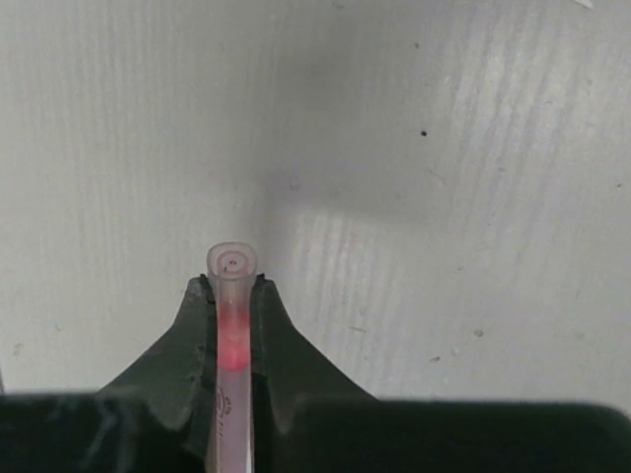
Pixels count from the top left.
Q1. Find the depth of the spot at column 403, row 135. Give it in cm. Answer in a sentence.
A1. The camera is separated from the spot at column 403, row 135 by 17.0 centimeters.

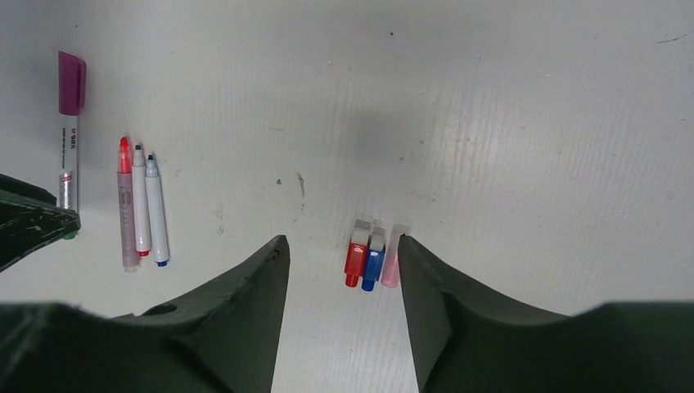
Q2. Find the depth of the spot at column 360, row 241. Give it in cm. Answer in a sentence.
A2. The camera is separated from the spot at column 360, row 241 by 24.2 centimeters.

